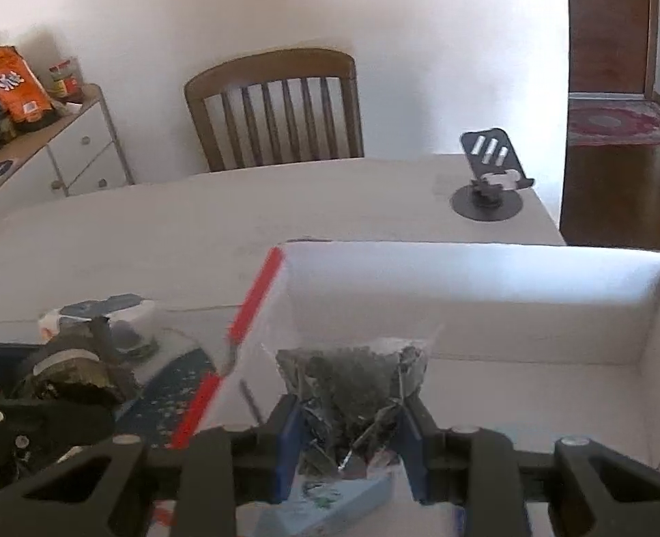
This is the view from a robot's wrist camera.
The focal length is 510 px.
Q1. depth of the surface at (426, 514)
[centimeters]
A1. 28.1 centimetres

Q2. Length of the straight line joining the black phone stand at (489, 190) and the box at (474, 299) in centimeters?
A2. 19.2 centimetres

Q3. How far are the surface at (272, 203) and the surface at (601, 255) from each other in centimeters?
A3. 41.8 centimetres

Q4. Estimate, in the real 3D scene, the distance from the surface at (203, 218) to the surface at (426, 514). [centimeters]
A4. 46.1 centimetres

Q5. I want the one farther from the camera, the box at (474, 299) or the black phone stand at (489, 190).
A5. the black phone stand

